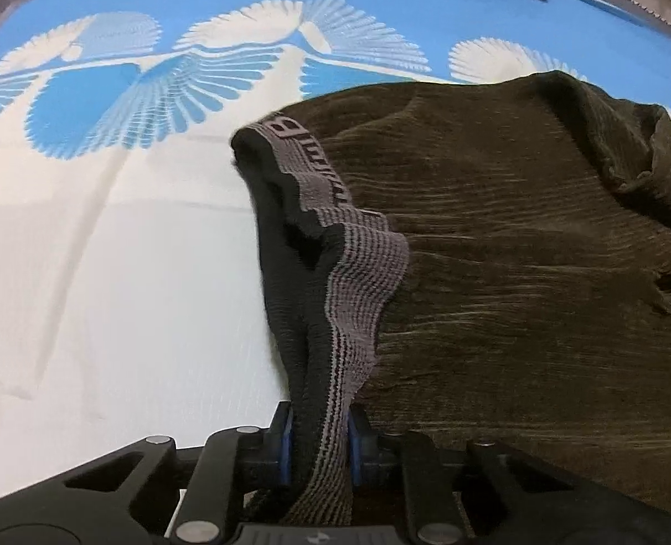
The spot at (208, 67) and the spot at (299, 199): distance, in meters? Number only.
0.252
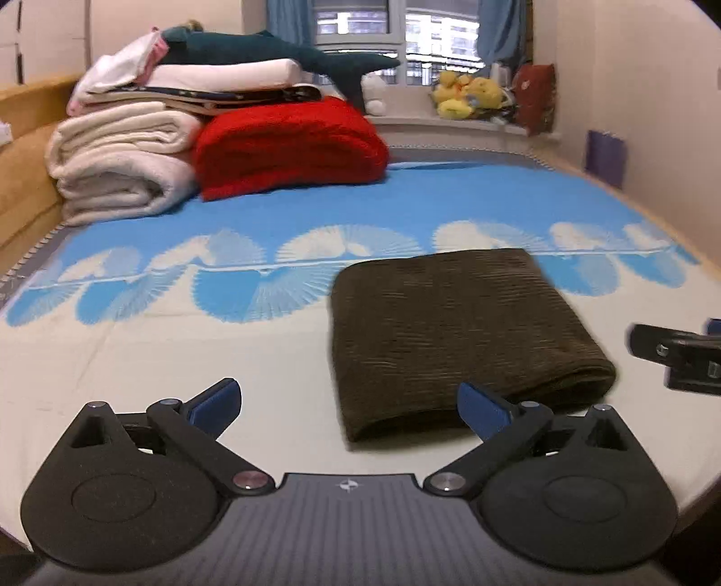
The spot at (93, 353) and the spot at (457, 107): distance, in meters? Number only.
1.573
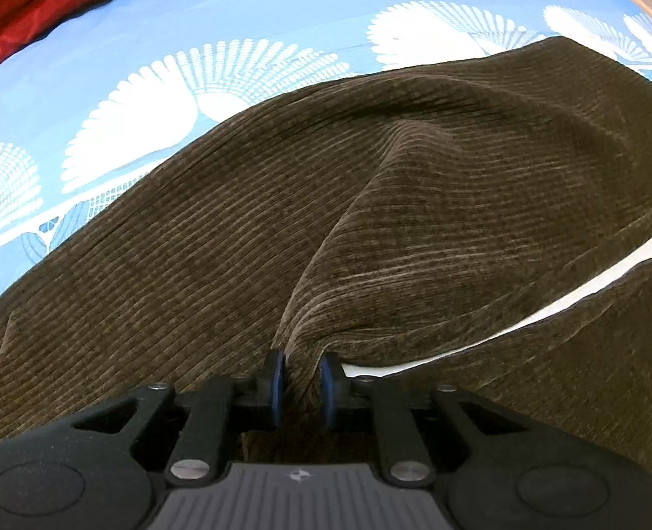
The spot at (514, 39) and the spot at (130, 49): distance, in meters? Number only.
0.458
